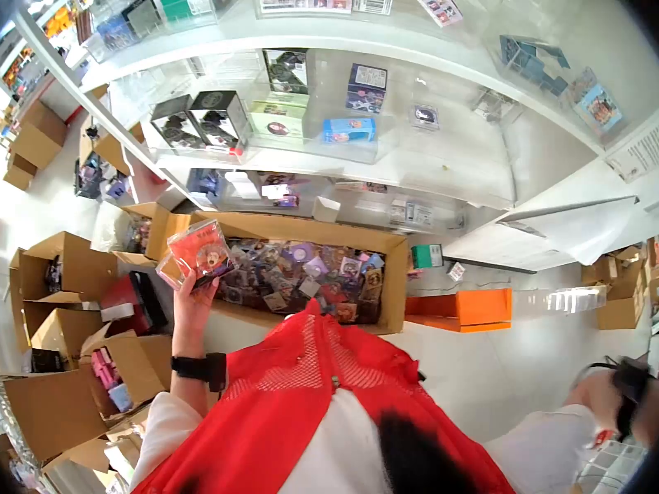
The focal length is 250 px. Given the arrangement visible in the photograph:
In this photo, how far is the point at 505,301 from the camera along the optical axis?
620mm

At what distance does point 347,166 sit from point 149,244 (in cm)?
93.4

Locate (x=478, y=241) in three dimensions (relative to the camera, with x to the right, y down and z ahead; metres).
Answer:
(0.762, -0.026, 1.132)

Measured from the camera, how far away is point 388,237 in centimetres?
99.0

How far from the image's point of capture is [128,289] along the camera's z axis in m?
1.127

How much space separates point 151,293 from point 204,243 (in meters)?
1.075

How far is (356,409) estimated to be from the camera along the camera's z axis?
0.219 m

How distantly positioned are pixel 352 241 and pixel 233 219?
58.1cm

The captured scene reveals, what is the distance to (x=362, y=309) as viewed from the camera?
43.46 inches

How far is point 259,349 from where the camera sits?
1.354 ft

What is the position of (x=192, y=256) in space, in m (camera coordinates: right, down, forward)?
(-0.228, 0.016, 0.377)

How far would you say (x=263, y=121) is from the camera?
0.571m

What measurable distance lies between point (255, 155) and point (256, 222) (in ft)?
1.969

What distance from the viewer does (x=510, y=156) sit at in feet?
2.170

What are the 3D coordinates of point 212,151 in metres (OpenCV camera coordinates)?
(-0.331, -0.272, 0.628)

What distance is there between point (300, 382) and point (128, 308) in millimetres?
1141

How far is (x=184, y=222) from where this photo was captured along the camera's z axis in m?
1.126
